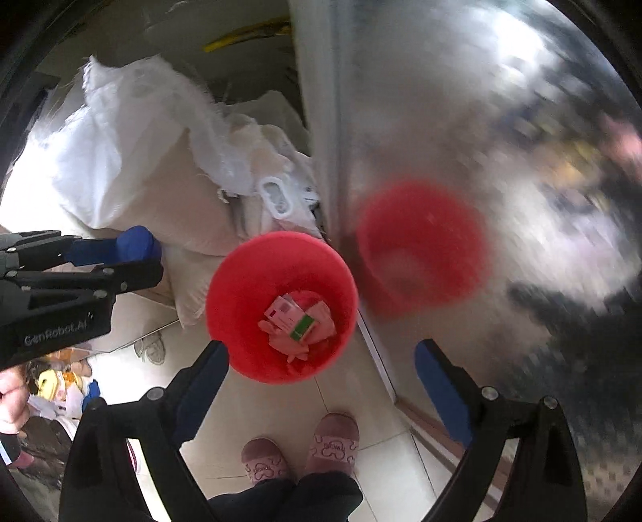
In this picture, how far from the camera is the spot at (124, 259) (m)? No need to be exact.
I'd say 0.13 m.

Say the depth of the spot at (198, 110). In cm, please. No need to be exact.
21 cm, roughly.

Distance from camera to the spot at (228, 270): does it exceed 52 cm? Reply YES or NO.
NO

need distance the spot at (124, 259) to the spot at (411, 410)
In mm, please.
roughly 416 mm

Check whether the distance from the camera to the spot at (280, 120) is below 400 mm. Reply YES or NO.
YES

